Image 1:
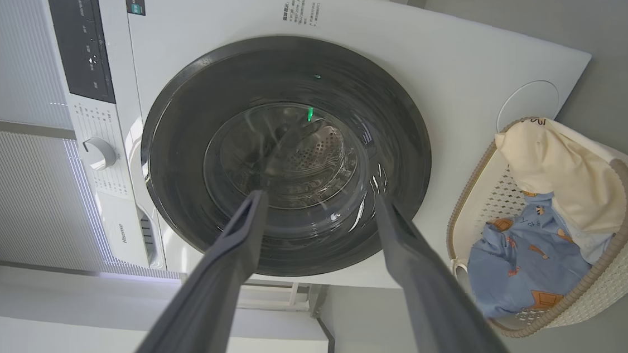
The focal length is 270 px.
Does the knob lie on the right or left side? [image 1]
Left.
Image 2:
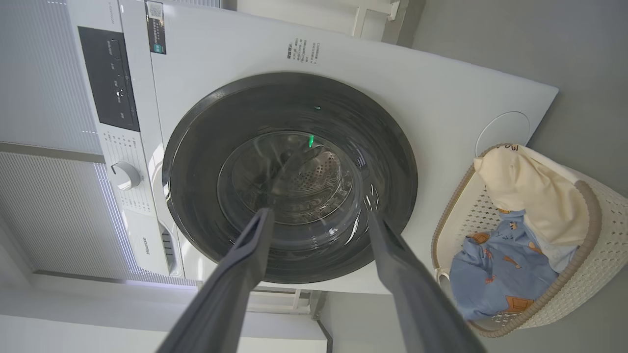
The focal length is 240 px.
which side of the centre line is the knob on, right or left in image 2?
Left.
